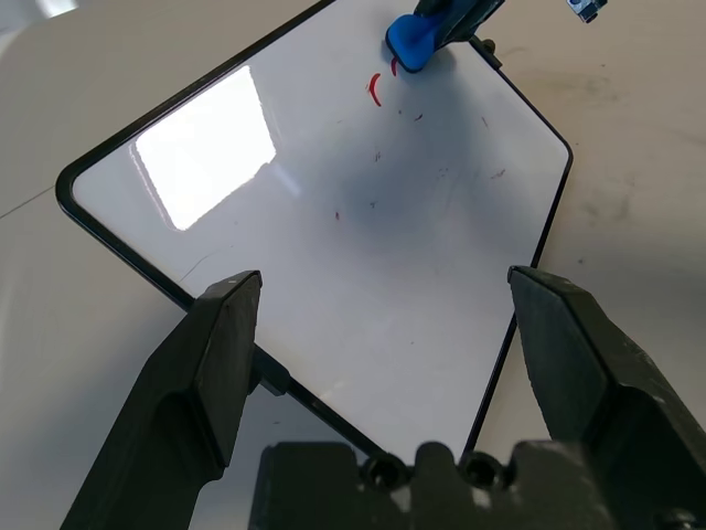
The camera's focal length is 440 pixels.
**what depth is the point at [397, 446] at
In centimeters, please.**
About 17.8 cm from the camera.

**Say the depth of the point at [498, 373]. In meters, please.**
Depth: 0.217 m.

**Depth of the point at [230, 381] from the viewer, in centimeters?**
It's roughly 9.4 cm from the lens.

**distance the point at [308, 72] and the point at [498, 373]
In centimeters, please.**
Looks like 18.4 cm.

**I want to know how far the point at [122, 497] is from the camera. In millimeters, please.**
Looks like 61 mm.

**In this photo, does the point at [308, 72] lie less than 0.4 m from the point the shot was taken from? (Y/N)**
Y

